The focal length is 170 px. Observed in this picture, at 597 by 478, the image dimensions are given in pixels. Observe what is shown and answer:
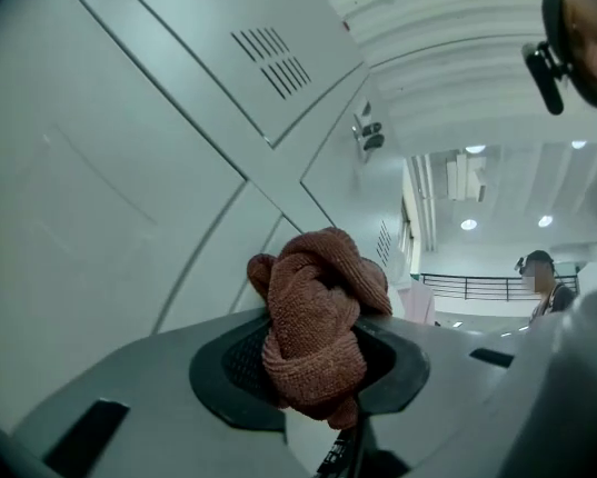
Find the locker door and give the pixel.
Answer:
(111,220)

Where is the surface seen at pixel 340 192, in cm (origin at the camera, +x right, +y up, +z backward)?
(4.3, 4.6, -16.2)

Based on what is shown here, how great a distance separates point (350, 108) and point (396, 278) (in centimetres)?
90.2

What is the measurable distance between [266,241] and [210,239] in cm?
3.3

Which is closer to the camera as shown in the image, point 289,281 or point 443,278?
point 289,281

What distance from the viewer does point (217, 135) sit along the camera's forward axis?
0.074m

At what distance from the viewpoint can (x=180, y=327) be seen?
66 millimetres

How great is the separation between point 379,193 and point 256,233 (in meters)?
0.235

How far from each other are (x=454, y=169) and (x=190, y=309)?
17.133ft

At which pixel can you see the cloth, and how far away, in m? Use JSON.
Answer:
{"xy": [317, 326], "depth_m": 0.073}

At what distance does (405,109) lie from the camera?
0.940 metres

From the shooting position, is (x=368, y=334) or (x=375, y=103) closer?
(x=368, y=334)

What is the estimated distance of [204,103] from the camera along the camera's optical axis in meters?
0.066

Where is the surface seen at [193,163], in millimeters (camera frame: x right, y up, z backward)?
(-50, 35, -68)

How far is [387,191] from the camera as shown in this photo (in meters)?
0.293

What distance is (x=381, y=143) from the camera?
0.530ft

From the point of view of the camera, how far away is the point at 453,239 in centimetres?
411.9

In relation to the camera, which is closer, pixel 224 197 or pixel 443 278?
pixel 224 197

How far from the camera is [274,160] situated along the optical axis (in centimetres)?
10.2
